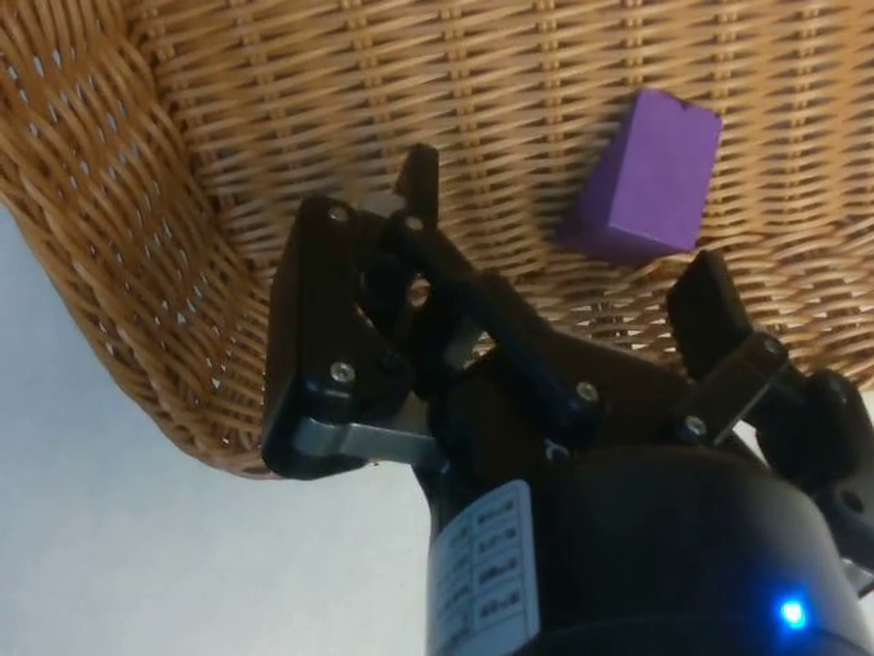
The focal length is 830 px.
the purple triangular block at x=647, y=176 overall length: 5 centimetres
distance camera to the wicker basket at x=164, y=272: 25 centimetres
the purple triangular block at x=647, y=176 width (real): 4 centimetres
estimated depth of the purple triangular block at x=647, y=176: 25 centimetres
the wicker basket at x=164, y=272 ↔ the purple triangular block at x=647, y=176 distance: 15 centimetres
